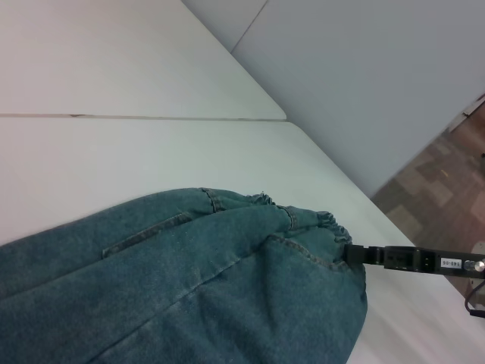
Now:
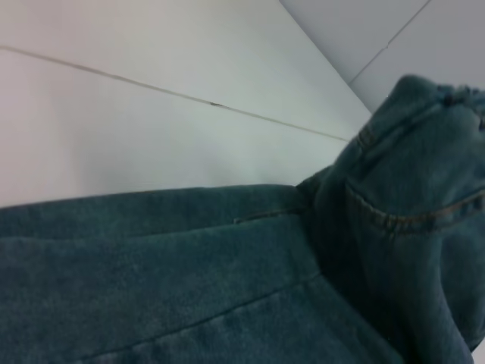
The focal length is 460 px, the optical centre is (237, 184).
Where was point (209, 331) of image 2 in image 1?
out of view
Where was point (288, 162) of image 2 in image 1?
[165, 162]
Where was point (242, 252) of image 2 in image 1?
[110, 289]
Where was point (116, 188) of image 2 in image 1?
out of view
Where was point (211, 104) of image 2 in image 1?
[73, 116]
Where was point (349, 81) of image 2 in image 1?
[232, 48]
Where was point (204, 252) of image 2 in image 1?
[65, 303]
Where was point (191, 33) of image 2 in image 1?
[44, 34]
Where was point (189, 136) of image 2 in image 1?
[48, 163]
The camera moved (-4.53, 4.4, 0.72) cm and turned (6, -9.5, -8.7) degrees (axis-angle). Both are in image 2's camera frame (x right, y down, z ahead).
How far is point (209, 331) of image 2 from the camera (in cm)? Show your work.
In image 1: out of view, so can't triangulate
Depth by eye ≈ 23.2 cm
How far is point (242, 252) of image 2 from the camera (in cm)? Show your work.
In image 1: (110, 289)
Lens distortion: small
Without the rotation = (110, 289) rotated by (-6, 9.5, 8.7) degrees = (169, 322)
Parallax in x = 169 - 242 = -73 px
Pixels from centre = 169 - 237 = -68 px
Depth = (focal length × move right - pixels from centre × move ahead) / parallax = (460 × (-4.53) - (-68) × 0.72) / (-73) = (-2083.8 - (-48.96)) / (-73) = -2034.84 / (-73) = 27.9 cm
